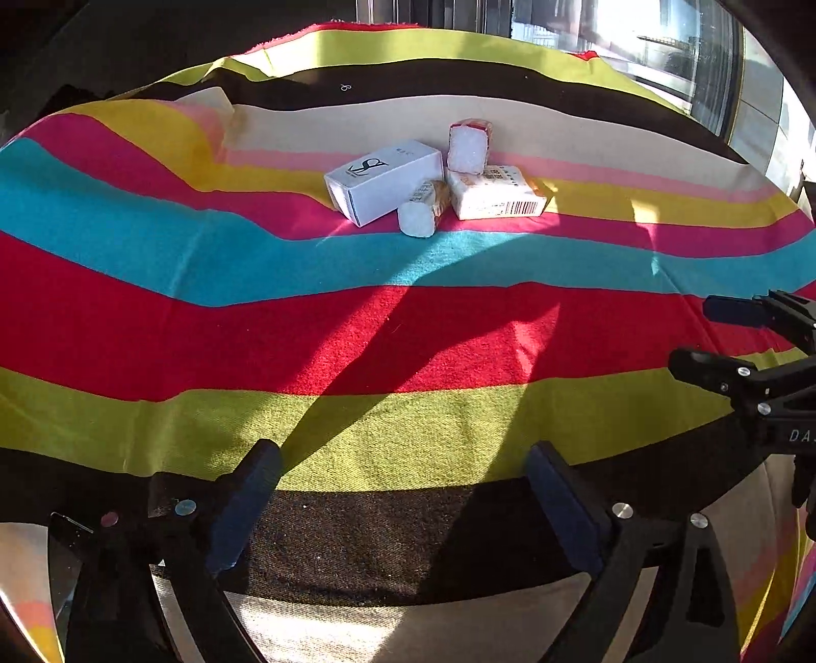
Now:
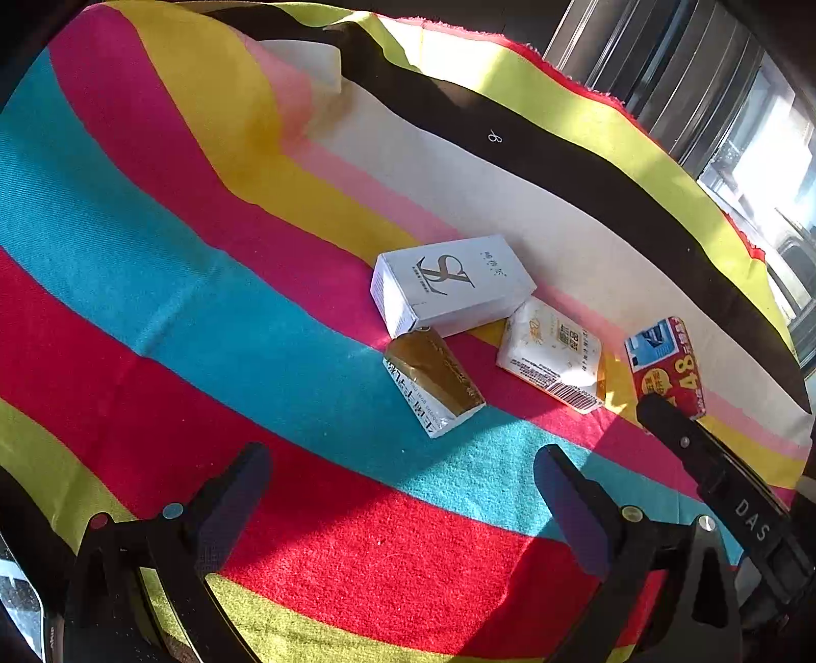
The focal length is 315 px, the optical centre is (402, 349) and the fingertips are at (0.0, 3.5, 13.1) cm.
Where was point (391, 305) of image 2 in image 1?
[340, 198]
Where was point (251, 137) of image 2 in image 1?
[196, 156]
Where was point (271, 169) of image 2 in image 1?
[215, 170]
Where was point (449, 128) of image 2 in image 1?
[314, 99]
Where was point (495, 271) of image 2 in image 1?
[405, 154]
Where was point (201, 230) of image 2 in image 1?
[191, 205]
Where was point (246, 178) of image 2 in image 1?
[203, 180]
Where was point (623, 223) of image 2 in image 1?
[468, 87]
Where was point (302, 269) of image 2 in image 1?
[264, 208]
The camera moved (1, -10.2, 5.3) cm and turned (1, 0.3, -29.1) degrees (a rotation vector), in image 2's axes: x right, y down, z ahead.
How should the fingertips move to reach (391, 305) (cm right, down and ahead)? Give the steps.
In image 1: (340, 198)
Lens distortion: too large to triangulate
Estimated depth ≈ 17.3 cm
Right of the camera = (x − centre x) × depth ÷ focal length = (391 − 402) × 17.3 ÷ 315 = -0.6 cm
Down from the camera = (y − centre y) × depth ÷ focal length = (305 − 349) × 17.3 ÷ 315 = -2.4 cm
From the fingertips = (right, down, depth) − fingertips = (-0.6, -2.4, 17.3) − (0.0, 3.5, 13.1) = (-0.6, -5.9, 4.2) cm
Would the fingertips close on that exact spot? no
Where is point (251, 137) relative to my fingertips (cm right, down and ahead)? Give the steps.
In image 1: (196, 156)
Lens distortion: noticeable, but triangulation still works here
Corrected for the turn = (196, 156) rotated by (-1, -0.3, 29.1) degrees = (314, 88)
Disparity in x = 314 − 251 = 63 px
Pixels from centre = 314 − 402 = -88 px
Depth = (focal length × move right − pixels from centre × move ahead) ÷ disparity = (315 × 1 − (-88) × 5.3) ÷ 63 = (315 − (-466.4)) ÷ 63 = 781.4 ÷ 63 = 12.4 cm
Right of the camera ≈ -8.0 cm
Down from the camera ≈ -11.1 cm
From the fingertips = (right, down, depth) − fingertips = (-8.0, -11.1, 12.4) − (0.0, 3.5, 13.1) = (-8.0, -14.6, -0.7) cm
Would the fingertips close on that exact spot? no
